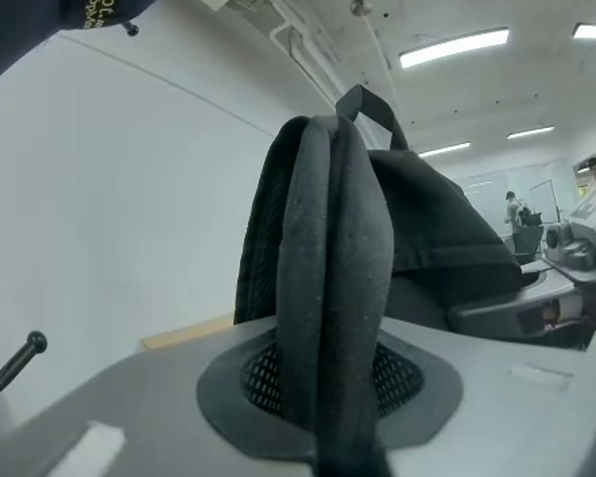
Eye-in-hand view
(1) Work out which of the spot at pixel (336, 30) and the spot at pixel (235, 90) is closer to the camera. Use a full sentence.
Solution: In the depth comparison of the spot at pixel (336, 30) and the spot at pixel (235, 90), the closer one is the spot at pixel (235, 90).
(2) Work out which of the spot at pixel (386, 49) and the spot at pixel (149, 121) is closer to the camera. Use a full sentence.
Solution: In the depth comparison of the spot at pixel (386, 49) and the spot at pixel (149, 121), the closer one is the spot at pixel (149, 121).
(3) Work out which of the spot at pixel (286, 41) and the spot at pixel (500, 147) is closer to the camera. Use a full sentence.
Solution: In the depth comparison of the spot at pixel (286, 41) and the spot at pixel (500, 147), the closer one is the spot at pixel (286, 41).
(4) How far away from the viewer does the spot at pixel (398, 84) sit? Use a full sentence.
Solution: The distance from the camera to the spot at pixel (398, 84) is 2.41 metres.
(5) what is distance between the spot at pixel (149, 121) and the spot at pixel (336, 30)
Use a full sentence.
Solution: In the real scene, the spot at pixel (149, 121) and the spot at pixel (336, 30) are separated by 2.30 metres, point to point.
(6) Roughly how far is the spot at pixel (235, 90) from the spot at pixel (286, 41) in the actual scene? Use a full sentence.
Solution: The distance of the spot at pixel (235, 90) from the spot at pixel (286, 41) is about 0.64 metres.
